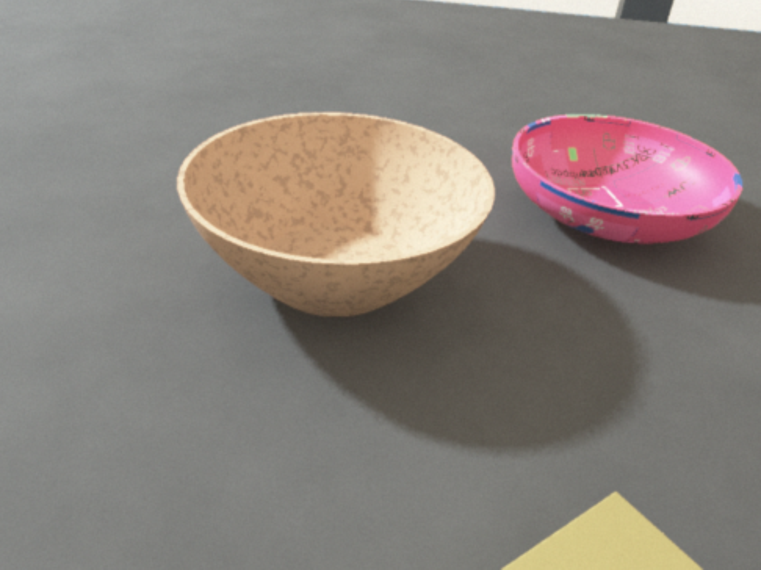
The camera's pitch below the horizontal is 37°.
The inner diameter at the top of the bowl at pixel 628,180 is 93 mm.
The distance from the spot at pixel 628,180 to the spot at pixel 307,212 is 162 mm.
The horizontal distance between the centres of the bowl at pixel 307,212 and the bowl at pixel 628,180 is 137 mm.
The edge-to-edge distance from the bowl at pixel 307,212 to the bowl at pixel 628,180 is 37 mm.
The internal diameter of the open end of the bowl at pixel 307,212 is 106 mm.
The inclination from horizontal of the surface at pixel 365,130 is 72°.
